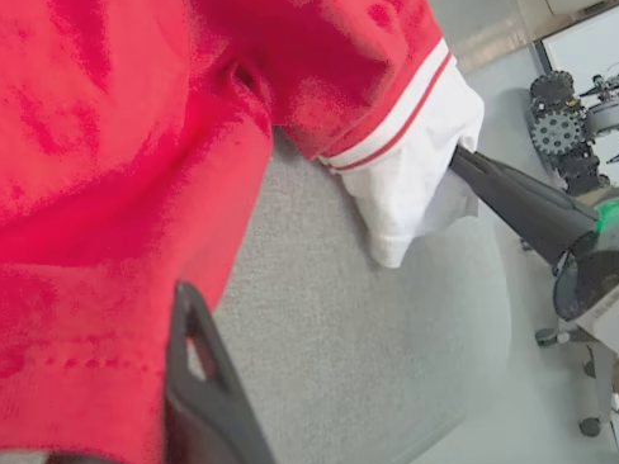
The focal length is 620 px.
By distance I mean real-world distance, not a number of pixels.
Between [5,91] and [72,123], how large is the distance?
0.02 meters

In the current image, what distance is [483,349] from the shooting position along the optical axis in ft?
1.67

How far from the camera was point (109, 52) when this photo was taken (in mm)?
127

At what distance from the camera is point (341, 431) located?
0.29 m

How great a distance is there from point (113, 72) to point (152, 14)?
0.03 metres

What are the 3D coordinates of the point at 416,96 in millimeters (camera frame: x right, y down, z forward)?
(46, -60, 302)

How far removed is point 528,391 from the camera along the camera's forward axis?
2.02m

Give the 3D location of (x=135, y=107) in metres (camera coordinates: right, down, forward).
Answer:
(-0.039, -0.029, 0.139)

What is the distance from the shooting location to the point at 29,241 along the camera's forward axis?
0.402 ft

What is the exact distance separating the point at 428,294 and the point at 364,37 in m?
0.22

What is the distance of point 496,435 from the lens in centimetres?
165.9

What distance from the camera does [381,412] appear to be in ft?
1.09

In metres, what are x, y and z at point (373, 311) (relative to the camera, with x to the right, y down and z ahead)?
(0.031, 0.041, 0.331)

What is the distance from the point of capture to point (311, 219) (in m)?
0.28

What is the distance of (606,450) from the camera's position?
2.57 metres

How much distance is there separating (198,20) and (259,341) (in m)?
0.12

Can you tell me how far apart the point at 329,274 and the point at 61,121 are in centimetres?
18.5
